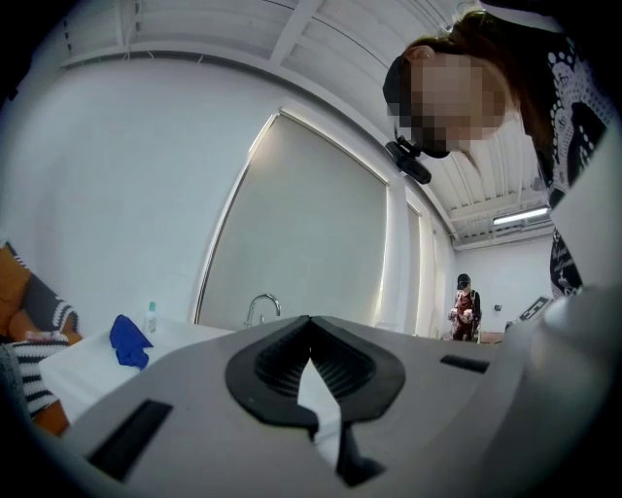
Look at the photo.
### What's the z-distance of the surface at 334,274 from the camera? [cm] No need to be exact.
112 centimeters

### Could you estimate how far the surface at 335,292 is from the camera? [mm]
1102 millimeters

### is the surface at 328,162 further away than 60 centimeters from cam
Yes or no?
yes

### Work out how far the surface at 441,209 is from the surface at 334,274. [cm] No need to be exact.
268 centimeters

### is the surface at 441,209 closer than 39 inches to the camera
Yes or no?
no

